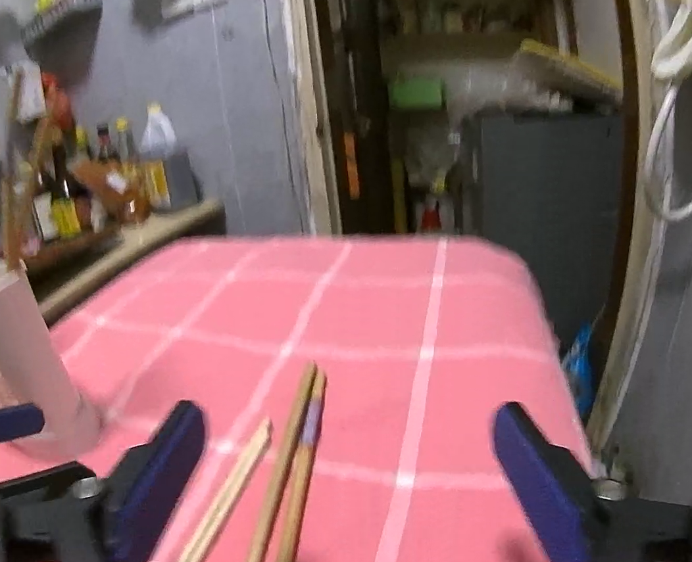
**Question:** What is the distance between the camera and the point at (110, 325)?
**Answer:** About 35.9cm.

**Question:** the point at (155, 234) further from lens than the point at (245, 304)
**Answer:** Yes.

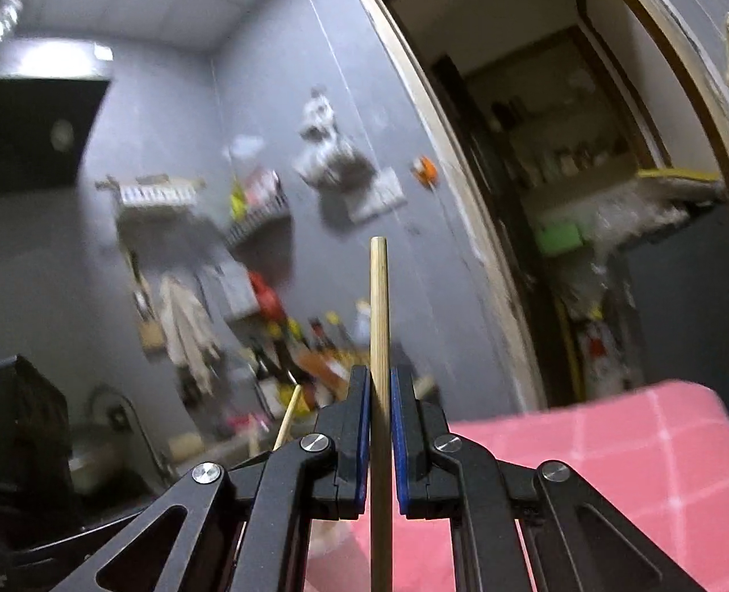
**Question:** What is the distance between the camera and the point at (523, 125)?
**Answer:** About 174.6cm.

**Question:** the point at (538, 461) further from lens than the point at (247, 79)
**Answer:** No.

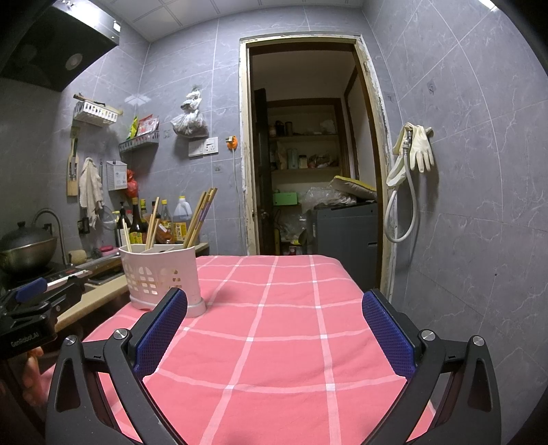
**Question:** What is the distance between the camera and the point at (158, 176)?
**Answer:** About 106.1cm.

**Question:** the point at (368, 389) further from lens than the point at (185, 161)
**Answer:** No.

